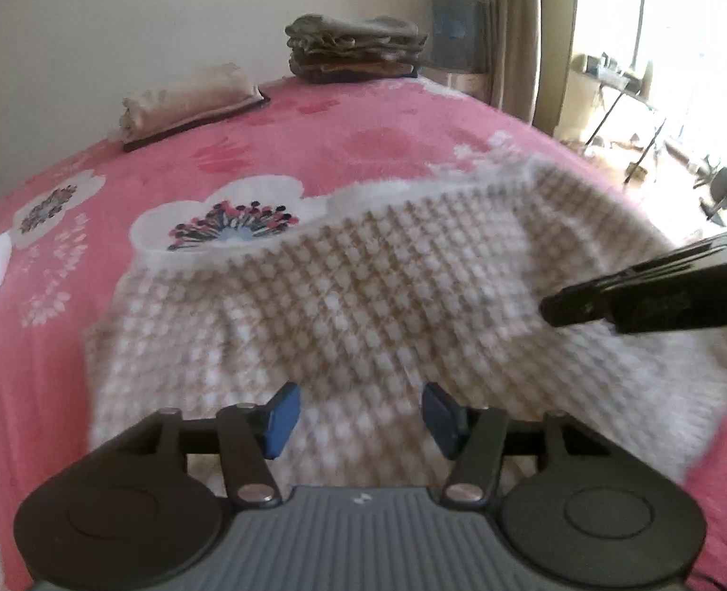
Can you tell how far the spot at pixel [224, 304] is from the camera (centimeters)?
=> About 18.9 cm.
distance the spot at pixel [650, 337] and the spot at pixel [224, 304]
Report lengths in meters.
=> Somewhere around 0.250 m.
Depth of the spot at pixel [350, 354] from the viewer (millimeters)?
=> Depth: 167 mm.
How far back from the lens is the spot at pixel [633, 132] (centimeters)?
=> Its depth is about 165.6 cm.
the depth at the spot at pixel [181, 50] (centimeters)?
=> Estimated at 106.5 cm.
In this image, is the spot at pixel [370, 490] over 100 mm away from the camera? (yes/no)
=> no
